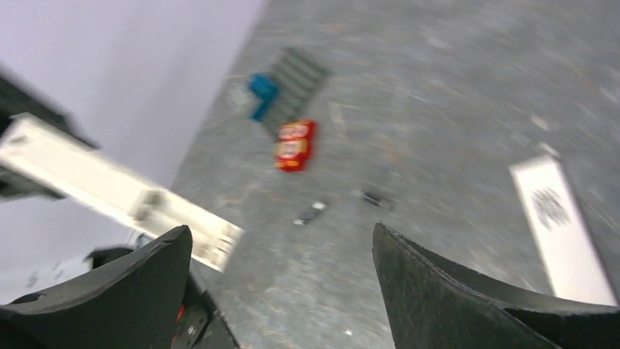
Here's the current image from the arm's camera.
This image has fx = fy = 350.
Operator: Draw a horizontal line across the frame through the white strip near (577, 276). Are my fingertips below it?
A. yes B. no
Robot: B
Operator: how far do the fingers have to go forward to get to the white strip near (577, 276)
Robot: 20 millimetres
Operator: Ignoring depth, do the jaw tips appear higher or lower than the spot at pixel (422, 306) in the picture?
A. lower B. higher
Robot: B
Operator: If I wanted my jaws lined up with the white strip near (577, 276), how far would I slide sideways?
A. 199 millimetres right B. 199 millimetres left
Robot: A
